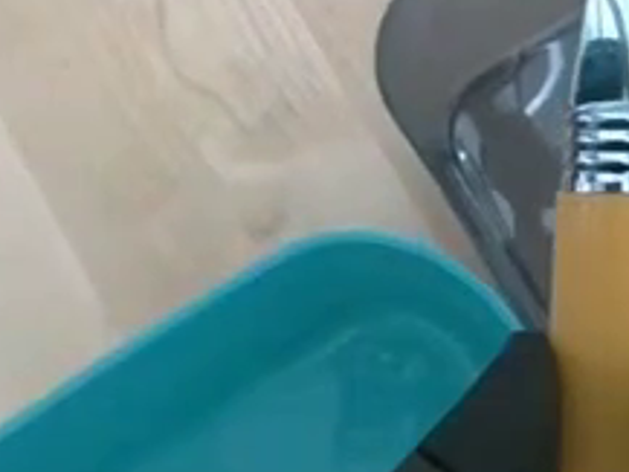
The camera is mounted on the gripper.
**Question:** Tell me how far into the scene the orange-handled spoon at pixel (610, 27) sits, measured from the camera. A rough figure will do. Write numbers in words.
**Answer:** Ten centimetres

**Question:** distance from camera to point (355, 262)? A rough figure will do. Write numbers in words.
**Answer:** Twenty-two centimetres

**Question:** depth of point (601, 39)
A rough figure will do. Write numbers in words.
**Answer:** Ten centimetres

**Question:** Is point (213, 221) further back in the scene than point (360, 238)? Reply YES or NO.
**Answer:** YES

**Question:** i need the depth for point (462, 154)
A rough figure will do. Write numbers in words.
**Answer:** Twenty-eight centimetres

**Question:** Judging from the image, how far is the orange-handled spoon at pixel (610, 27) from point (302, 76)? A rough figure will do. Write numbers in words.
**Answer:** Twenty centimetres

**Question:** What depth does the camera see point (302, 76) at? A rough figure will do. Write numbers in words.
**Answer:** Twenty-nine centimetres

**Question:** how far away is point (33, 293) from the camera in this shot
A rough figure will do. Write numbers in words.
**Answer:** Thirty centimetres

